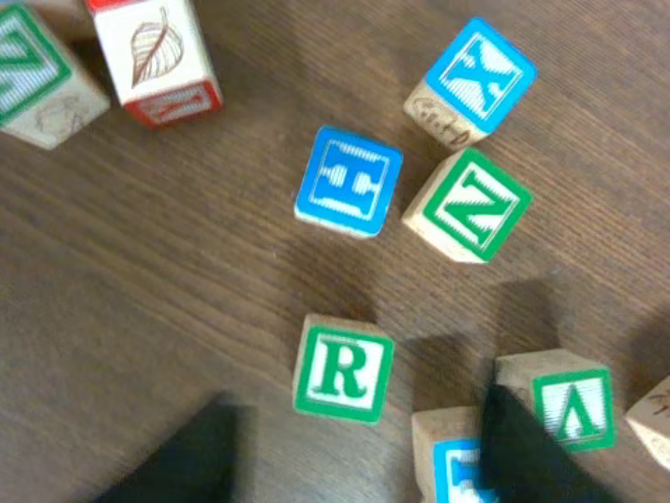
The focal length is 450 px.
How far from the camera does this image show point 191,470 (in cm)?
6.1

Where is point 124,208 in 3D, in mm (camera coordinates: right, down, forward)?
(-82, -17, 176)

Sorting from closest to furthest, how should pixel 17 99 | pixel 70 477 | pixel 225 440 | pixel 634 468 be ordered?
pixel 225 440 → pixel 17 99 → pixel 70 477 → pixel 634 468

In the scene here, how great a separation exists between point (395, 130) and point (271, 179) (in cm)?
5.5

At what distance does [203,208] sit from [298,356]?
69mm

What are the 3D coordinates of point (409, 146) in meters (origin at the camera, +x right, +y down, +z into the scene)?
(0.031, -0.043, 0.186)

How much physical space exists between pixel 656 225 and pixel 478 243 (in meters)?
0.099

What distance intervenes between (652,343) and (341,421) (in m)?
0.139

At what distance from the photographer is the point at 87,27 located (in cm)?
16.6

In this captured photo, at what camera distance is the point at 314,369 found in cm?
15.2

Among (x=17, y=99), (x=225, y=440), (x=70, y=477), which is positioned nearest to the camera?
(x=225, y=440)

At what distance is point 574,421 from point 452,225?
0.272 feet

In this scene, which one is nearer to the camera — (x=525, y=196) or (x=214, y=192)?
(x=525, y=196)

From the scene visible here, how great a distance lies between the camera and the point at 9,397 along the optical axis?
173 millimetres

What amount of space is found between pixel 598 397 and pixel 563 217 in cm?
7.3

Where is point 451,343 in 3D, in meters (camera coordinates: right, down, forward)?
(0.048, 0.038, 0.188)

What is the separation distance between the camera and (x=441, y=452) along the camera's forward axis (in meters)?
0.158

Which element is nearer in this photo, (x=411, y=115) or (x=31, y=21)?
(x=31, y=21)

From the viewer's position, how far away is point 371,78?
185 mm

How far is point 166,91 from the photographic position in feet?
0.488

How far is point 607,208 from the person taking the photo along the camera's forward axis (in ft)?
0.635

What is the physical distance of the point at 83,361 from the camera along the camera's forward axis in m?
0.175

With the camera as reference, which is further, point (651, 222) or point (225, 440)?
point (651, 222)
